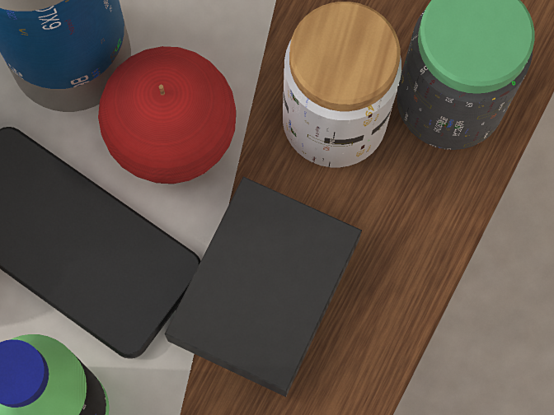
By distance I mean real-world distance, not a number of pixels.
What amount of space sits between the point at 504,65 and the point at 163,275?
232 millimetres

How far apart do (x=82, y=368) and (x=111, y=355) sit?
0.337 feet

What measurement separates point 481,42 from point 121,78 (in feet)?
0.663

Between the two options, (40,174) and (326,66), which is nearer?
(326,66)

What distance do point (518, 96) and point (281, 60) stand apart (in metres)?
0.150

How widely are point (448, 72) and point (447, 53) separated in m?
0.010

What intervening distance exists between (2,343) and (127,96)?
0.601ft

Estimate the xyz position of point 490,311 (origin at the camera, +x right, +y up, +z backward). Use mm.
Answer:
(286, -140, -1680)

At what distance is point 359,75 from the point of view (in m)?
0.665

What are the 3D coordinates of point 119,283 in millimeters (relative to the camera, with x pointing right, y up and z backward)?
(-93, -45, -740)

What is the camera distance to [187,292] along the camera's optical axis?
71.9cm

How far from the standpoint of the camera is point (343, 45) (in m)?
0.670

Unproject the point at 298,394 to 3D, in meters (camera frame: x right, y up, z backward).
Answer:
(0.012, -0.110, -0.732)

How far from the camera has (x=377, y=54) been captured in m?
0.669

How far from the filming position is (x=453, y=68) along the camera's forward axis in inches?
26.37

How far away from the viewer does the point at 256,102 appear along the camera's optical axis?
78.0cm

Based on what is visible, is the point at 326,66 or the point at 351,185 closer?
the point at 326,66

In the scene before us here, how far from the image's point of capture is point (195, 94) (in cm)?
70.5

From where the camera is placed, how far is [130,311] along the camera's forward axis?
73.5 centimetres

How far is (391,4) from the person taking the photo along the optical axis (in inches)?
31.43
